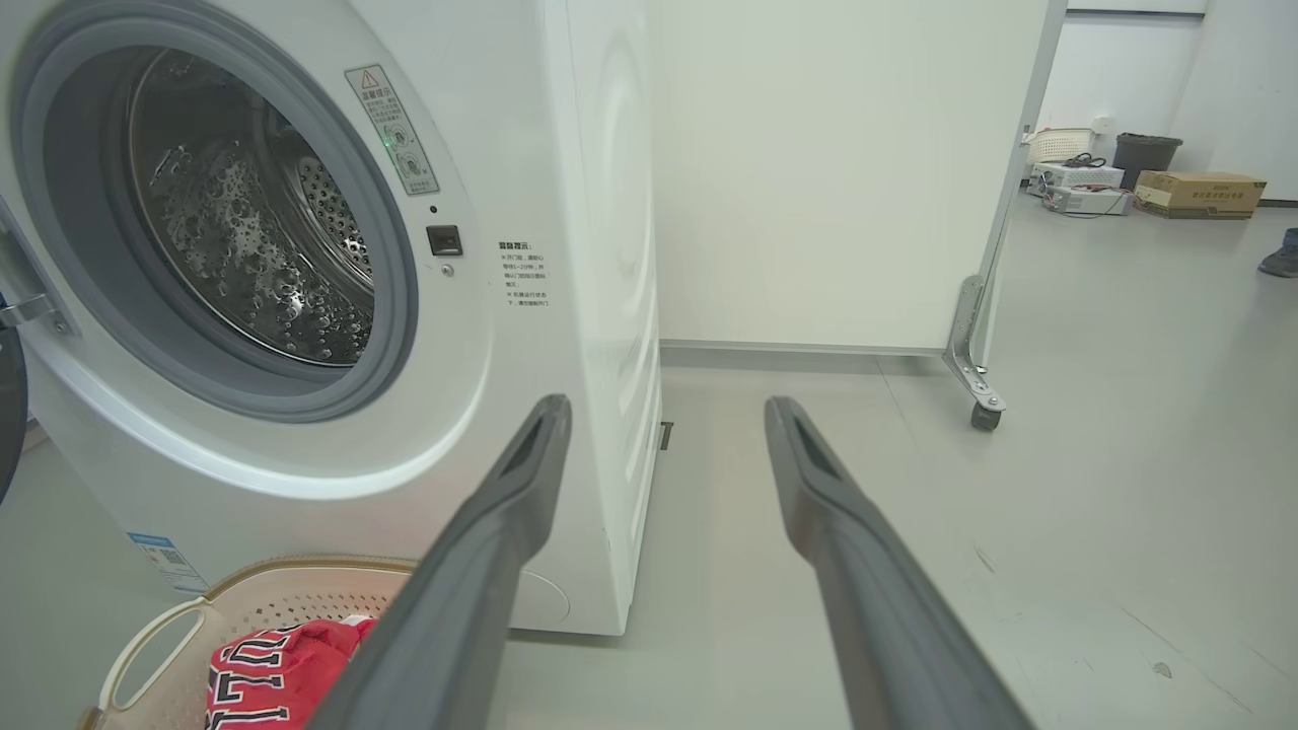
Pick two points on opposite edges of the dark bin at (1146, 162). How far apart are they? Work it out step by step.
Real span ≈ 24.4 cm
Opposite edges: (1115, 160), (1168, 165)
Span in the image = sqrt((1168 - 1115)^2 + (165 - 160)^2) = 53 px
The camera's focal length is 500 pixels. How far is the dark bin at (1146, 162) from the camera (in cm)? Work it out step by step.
Depth = focal length * real span / span in the image = 500 * 24.4 / 53 = 230.2 cm
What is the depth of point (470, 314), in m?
0.377
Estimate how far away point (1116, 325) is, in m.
1.230
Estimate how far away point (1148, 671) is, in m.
0.507
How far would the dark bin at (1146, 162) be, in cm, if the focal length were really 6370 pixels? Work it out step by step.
Depth = focal length * real span / span in the image = 6370 * 24.4 / 53 = 2932.6 cm
